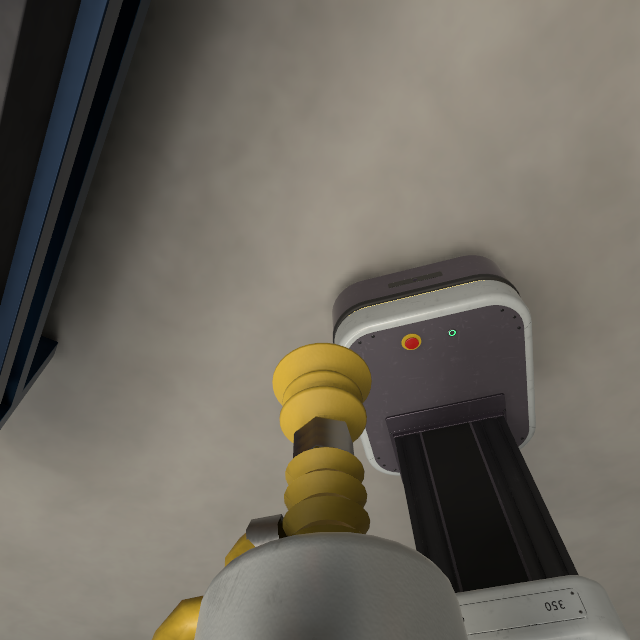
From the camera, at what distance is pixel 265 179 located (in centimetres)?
121.6

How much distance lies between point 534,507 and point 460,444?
23.2cm

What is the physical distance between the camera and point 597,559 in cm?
214.9

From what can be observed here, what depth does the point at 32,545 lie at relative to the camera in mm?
2015

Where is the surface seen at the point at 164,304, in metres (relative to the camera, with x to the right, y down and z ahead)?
(-0.444, -0.044, 1.405)

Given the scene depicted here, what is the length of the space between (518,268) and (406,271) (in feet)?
1.066

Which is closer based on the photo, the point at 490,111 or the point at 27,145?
the point at 27,145

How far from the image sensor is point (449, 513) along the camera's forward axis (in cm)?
110.9

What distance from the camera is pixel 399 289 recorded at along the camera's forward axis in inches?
49.05

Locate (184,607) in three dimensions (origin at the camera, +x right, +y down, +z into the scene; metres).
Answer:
(-0.022, 0.047, 0.081)

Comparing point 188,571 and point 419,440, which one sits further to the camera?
point 188,571

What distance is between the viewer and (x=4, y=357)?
0.632 m

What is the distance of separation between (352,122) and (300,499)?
1.169 meters

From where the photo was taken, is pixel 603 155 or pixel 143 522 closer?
pixel 603 155

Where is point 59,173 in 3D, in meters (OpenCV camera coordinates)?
(-0.270, -0.152, 0.509)

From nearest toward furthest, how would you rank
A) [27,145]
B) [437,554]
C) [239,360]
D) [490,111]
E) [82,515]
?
[27,145] < [437,554] < [490,111] < [239,360] < [82,515]

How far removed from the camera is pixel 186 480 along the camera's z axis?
1816mm

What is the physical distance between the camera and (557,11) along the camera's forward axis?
1035mm

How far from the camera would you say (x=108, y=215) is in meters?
1.258

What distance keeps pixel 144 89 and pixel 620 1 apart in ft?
3.395

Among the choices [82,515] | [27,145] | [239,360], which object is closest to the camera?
[27,145]

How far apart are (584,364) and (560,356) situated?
91mm

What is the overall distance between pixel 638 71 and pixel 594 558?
6.458 feet
